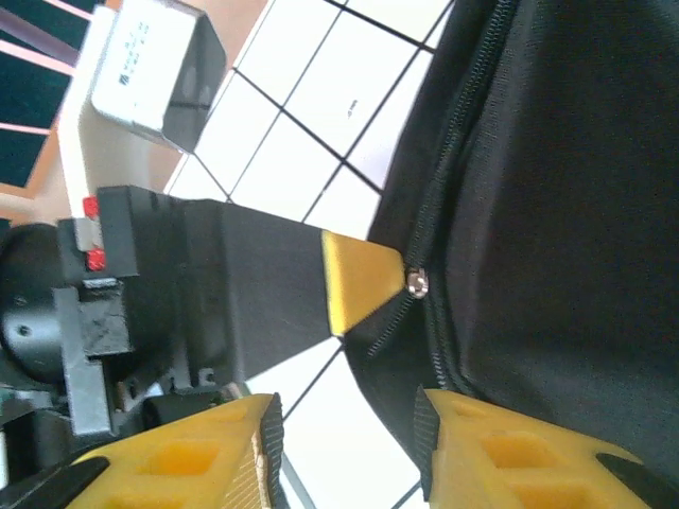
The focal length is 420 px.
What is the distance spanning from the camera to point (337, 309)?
136mm

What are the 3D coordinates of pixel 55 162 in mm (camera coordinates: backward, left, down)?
(-456, 312, -106)

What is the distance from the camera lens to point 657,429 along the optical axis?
6.35 inches

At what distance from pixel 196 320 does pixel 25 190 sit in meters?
0.449

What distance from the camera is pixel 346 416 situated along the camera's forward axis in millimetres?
294

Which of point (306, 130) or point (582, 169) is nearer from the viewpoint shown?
point (582, 169)

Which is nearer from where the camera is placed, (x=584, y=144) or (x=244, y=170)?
(x=584, y=144)

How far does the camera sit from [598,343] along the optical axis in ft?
0.571

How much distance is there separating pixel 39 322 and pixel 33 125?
399mm

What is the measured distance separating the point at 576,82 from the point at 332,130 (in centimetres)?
20.1

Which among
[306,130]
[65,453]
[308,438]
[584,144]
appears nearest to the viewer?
[584,144]

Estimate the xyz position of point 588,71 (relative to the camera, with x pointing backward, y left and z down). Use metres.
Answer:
(-0.175, -0.105, -0.079)

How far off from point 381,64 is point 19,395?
0.993 ft

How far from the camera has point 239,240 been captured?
132 millimetres

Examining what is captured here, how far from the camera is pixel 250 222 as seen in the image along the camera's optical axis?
132mm

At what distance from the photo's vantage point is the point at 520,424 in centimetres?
7.2

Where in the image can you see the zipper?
(446, 148)

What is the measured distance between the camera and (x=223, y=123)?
43.9cm
